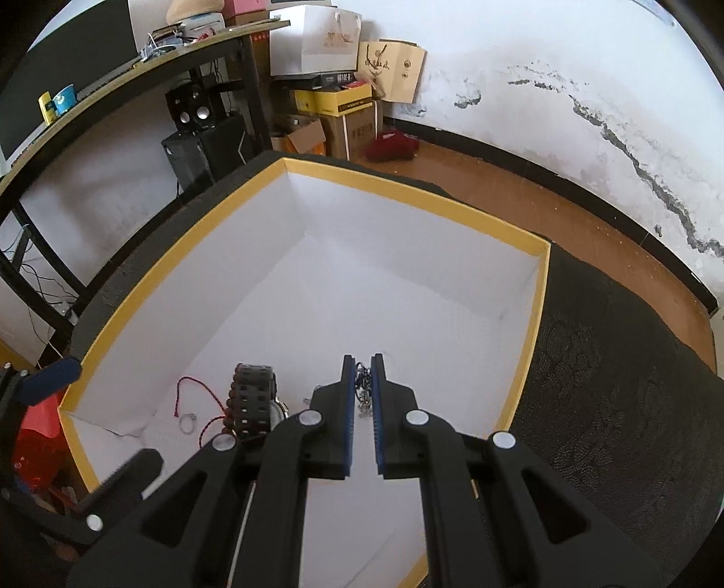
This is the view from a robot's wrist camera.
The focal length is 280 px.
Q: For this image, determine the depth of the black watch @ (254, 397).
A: approx. 14.7 centimeters
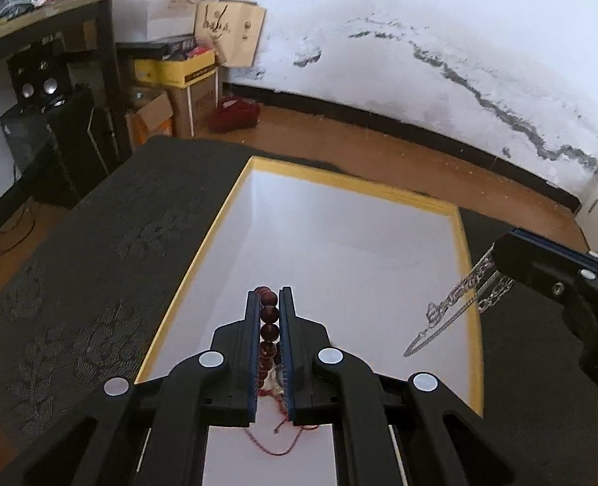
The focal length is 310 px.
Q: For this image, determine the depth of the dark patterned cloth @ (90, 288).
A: approx. 29.5 centimeters
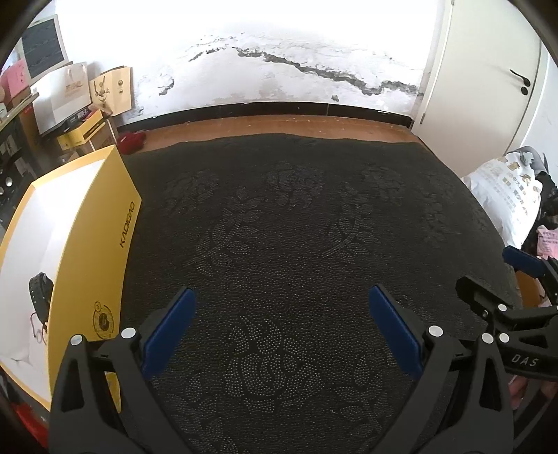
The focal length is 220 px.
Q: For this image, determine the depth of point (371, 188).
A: approx. 32.1 centimeters
